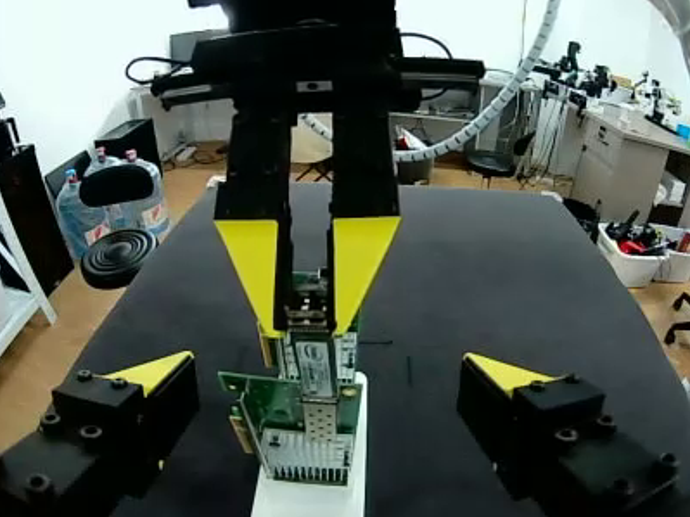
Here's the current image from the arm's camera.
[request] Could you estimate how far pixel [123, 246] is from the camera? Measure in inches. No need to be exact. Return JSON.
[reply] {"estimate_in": 45}
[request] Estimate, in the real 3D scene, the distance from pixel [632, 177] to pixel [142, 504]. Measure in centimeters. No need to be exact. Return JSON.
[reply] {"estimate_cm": 216}
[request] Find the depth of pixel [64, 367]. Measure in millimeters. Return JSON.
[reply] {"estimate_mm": 1089}
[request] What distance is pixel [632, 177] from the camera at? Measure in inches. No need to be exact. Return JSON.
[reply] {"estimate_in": 57}
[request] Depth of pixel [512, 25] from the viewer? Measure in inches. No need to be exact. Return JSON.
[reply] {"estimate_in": 88}
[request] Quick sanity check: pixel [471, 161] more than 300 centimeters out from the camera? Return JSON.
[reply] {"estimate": false}
